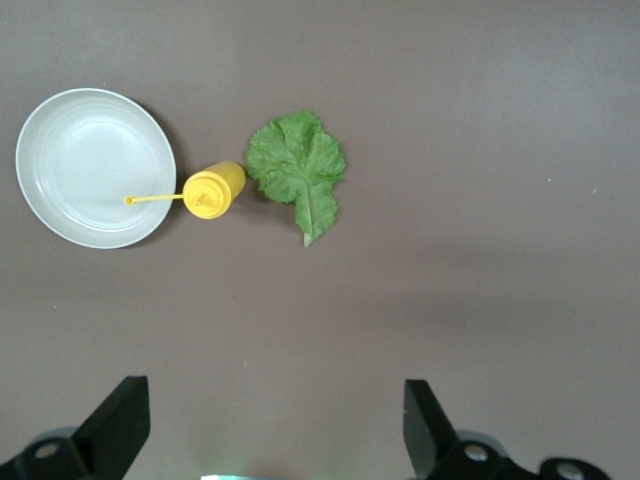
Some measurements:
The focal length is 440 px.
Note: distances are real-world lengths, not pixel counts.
I'm wondering how far the point at <569, 2> is from the point at <105, 290>. Round it.
28 inches.

How much distance separates the camera from the point at <425, 178>? Round it.
23 inches.

I want to know how far the point at <569, 2> is from the camera. Round it.
21 inches.

Give the 3D distance separating the point at <430, 222> and the point at <259, 35>. Round it.
13 inches.

what depth is the point at <259, 35> at
Round it.
20 inches.

Give the depth of the point at <420, 338> relative to the camera. Round it.
25 inches.

